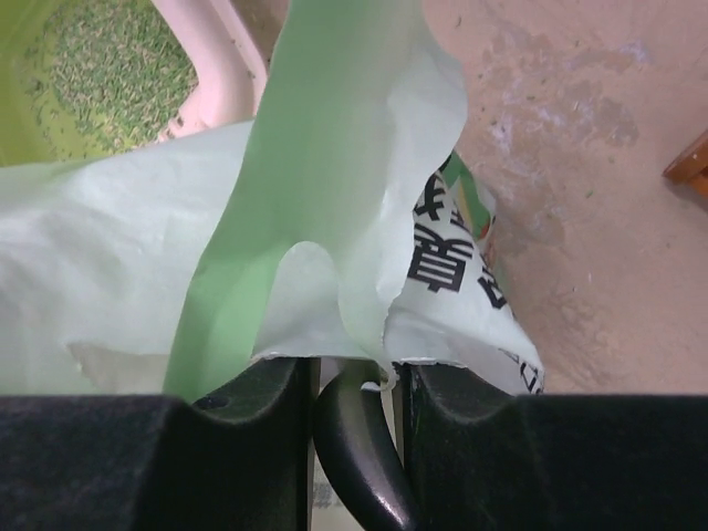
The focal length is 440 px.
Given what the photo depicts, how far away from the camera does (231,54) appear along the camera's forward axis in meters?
0.28

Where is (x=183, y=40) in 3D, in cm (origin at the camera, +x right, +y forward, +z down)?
(-11.6, 27.9, -15.0)

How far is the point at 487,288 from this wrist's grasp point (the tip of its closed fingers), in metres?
0.05

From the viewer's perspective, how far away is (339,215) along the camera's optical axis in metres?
0.14

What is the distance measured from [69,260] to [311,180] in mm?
83

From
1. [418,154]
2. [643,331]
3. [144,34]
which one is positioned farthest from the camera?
[144,34]

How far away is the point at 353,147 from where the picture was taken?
135 millimetres

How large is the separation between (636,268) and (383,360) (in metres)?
0.27

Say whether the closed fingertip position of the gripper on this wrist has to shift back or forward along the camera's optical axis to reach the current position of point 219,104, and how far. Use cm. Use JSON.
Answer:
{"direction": "forward", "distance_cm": 13.0}

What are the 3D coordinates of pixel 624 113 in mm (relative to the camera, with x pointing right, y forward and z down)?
(184, 300, -110)

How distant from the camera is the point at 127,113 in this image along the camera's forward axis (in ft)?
1.38

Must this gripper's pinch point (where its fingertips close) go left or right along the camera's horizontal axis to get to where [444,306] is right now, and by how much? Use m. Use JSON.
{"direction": "right", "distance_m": 0.028}

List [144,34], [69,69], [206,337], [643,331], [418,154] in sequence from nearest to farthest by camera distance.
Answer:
[206,337] → [418,154] → [643,331] → [144,34] → [69,69]

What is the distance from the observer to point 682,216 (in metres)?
0.29

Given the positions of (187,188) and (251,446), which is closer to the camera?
(251,446)

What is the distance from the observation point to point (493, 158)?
0.33 m

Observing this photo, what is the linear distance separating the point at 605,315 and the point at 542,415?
0.31 m

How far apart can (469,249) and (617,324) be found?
20.3 cm

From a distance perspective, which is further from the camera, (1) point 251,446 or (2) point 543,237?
(2) point 543,237

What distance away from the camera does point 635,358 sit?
29.6 cm

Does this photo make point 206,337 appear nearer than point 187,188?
Yes

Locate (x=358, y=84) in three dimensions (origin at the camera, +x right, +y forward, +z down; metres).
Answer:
(-0.001, 0.134, -0.058)

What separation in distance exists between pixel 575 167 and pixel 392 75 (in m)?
0.22

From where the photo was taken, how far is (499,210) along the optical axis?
0.32 m

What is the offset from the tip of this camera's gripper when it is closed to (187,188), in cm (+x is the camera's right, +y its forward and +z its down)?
(-6.0, 0.2, -4.5)

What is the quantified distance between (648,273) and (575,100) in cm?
13.3

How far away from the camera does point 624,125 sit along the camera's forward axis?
30.0cm
